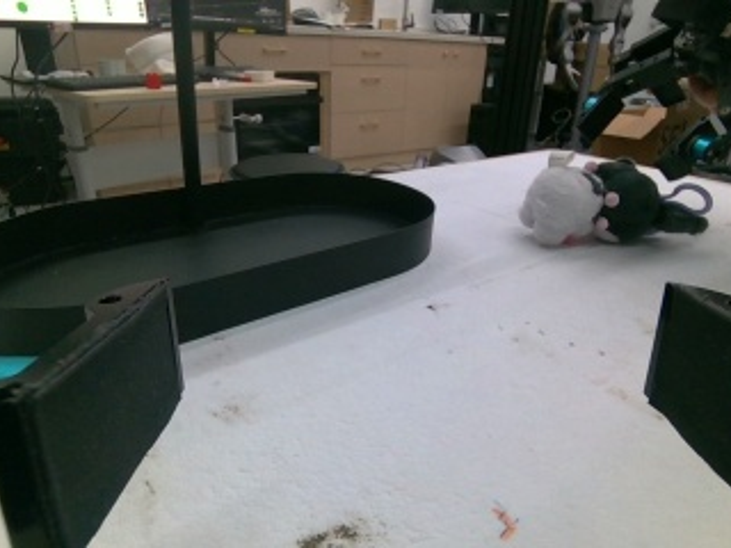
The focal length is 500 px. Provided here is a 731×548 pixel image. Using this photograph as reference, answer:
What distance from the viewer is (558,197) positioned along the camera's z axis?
347mm

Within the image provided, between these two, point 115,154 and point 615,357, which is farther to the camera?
point 115,154

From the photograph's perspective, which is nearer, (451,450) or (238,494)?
(238,494)

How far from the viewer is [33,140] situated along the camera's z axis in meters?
2.313

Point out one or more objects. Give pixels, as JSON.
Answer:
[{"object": "monitor", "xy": [94, 10]}]

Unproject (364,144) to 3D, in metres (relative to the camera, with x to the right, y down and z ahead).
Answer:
(-0.007, -0.823, 3.163)

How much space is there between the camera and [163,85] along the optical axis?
1.420 m

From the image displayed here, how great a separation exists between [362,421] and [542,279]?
17.6cm

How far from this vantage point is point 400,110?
3.236 m

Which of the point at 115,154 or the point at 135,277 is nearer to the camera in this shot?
the point at 135,277

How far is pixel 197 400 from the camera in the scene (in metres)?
0.200

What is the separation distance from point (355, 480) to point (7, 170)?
2.762m

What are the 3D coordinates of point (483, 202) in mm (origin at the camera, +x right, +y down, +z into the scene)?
(111, -68, 469)

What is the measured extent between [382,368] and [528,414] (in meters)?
0.065

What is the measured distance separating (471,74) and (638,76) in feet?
11.080

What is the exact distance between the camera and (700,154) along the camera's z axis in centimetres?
31.7

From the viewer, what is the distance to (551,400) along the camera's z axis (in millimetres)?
208

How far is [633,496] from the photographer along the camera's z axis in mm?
164
